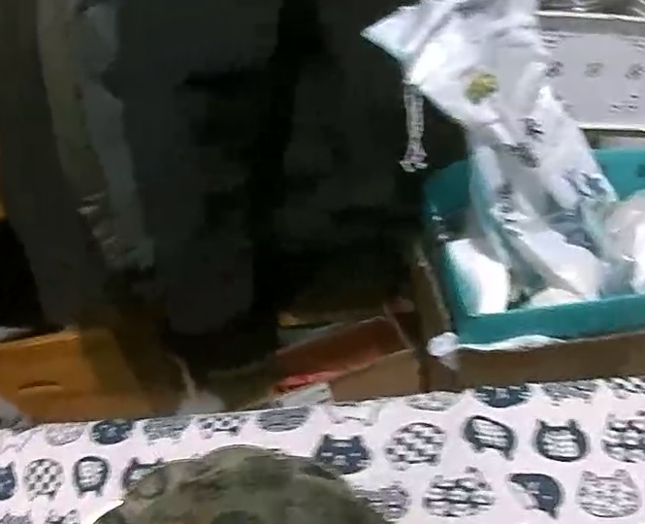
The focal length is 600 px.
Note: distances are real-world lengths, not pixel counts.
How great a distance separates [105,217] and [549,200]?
0.455 metres

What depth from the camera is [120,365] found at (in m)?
0.851

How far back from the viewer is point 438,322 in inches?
23.78

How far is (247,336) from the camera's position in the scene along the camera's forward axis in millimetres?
890

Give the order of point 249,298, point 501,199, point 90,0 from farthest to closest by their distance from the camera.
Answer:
point 249,298 → point 501,199 → point 90,0

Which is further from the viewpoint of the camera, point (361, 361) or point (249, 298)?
point (361, 361)

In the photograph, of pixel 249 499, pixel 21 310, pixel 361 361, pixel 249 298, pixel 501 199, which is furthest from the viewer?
pixel 21 310

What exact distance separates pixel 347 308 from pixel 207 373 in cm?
25.0

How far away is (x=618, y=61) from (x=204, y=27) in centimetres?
50.3

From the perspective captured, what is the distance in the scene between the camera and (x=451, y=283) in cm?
55.9

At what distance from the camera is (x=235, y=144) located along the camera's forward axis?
22.08 inches

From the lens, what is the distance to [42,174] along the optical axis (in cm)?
59.0

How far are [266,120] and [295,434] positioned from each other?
12.73 inches

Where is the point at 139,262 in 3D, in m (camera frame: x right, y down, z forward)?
(-0.201, -0.007, 0.631)

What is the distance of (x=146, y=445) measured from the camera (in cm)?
42.8

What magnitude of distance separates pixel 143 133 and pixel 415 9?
258 mm

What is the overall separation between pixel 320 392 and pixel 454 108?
0.398 meters

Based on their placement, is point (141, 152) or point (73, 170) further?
point (73, 170)

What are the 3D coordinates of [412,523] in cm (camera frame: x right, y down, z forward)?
(5.0, 15.4, 32.6)

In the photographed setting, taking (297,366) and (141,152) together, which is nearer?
(141,152)

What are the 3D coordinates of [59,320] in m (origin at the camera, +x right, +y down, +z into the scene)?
(-0.320, 0.053, 0.670)

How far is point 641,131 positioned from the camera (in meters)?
0.718

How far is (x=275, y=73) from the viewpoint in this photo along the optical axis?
1.828 ft
